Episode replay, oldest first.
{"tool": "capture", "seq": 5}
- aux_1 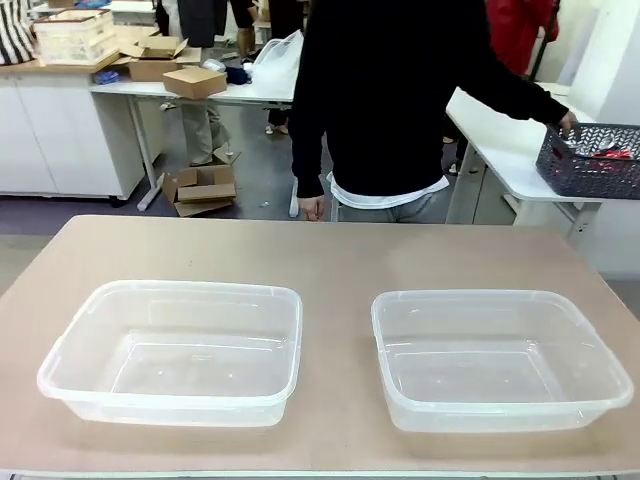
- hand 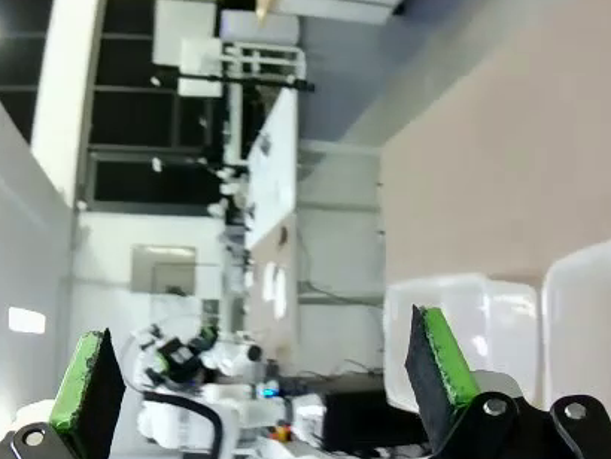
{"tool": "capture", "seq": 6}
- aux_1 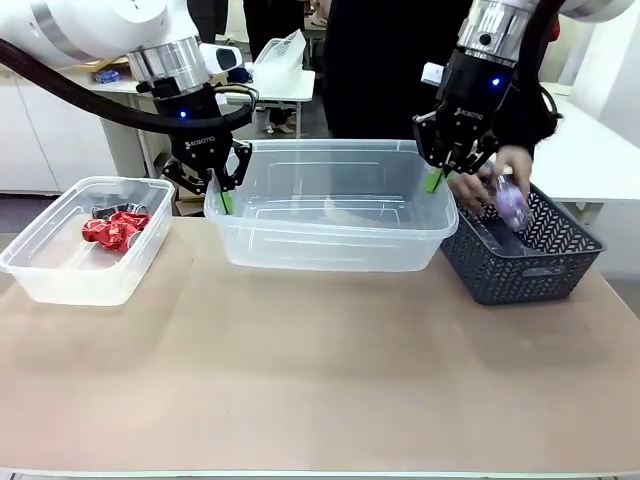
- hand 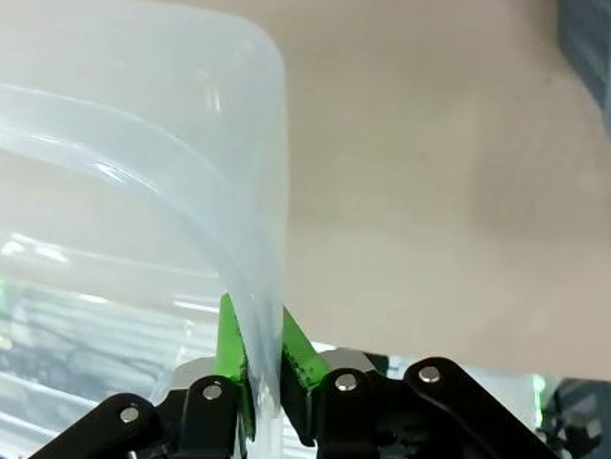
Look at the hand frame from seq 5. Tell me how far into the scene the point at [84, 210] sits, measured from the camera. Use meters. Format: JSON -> {"result_m": 5.54}
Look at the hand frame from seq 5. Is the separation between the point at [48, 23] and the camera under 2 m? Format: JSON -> {"result": false}
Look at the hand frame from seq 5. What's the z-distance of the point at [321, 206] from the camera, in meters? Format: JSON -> {"result_m": 3.18}
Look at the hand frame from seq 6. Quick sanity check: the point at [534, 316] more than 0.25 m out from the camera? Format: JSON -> {"result": true}
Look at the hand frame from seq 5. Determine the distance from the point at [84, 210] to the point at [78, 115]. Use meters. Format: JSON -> {"result_m": 1.14}
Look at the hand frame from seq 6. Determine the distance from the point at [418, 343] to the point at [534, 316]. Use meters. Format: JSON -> {"result_m": 0.11}
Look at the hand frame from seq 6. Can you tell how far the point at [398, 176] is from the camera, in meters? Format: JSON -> {"result_m": 0.41}
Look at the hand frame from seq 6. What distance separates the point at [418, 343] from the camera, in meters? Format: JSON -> {"result_m": 0.51}
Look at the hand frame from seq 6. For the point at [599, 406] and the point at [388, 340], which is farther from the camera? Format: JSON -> {"result": "point at [599, 406]"}
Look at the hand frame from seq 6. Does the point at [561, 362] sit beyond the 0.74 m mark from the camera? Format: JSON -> {"result": false}
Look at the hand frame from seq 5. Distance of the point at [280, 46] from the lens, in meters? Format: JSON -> {"result_m": 4.61}
